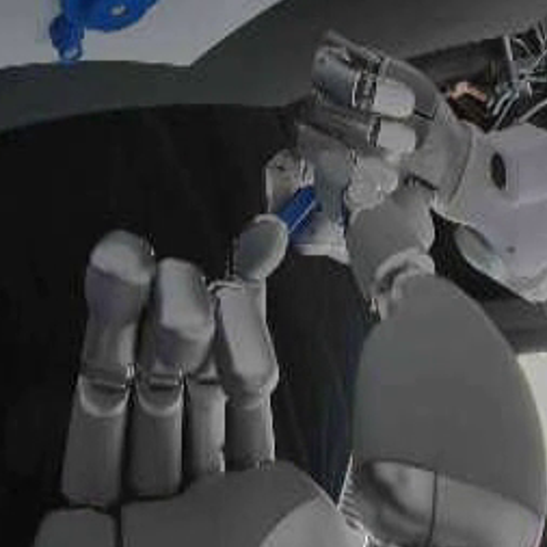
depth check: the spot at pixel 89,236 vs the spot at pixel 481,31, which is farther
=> the spot at pixel 89,236
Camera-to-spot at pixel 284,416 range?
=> 1202 mm
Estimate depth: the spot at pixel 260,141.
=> 1232 mm
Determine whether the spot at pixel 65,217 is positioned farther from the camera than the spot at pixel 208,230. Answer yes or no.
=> no
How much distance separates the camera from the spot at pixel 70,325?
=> 532 mm
